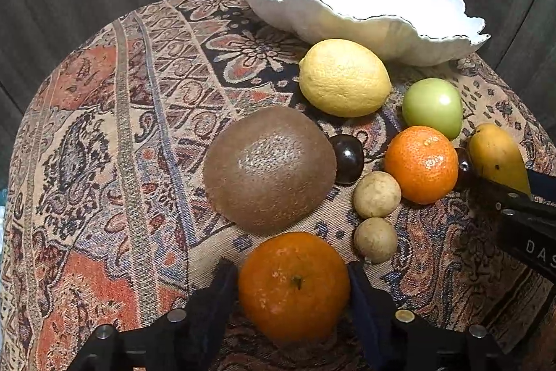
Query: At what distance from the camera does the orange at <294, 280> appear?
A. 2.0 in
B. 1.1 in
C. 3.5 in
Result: C
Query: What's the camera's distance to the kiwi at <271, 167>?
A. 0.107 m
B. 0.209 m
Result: A
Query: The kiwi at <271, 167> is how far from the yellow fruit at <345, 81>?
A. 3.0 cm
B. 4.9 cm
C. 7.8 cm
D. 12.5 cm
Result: C
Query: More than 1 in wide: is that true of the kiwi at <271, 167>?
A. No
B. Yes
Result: B
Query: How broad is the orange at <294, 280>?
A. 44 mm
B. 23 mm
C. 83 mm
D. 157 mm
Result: A
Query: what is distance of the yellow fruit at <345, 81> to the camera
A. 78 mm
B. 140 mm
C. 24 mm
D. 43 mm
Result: B
